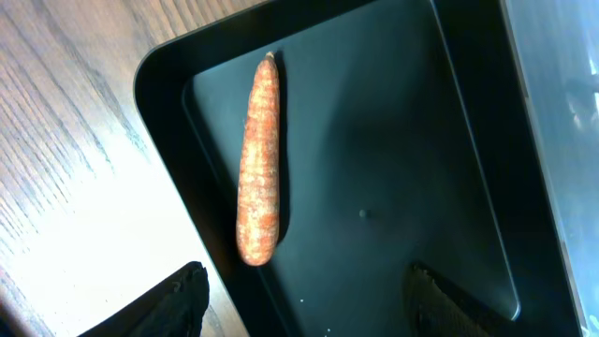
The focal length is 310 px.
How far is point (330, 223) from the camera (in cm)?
20.9
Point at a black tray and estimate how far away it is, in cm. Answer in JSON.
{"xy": [384, 159], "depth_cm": 20.3}
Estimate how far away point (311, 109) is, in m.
0.196
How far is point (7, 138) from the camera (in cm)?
19.5
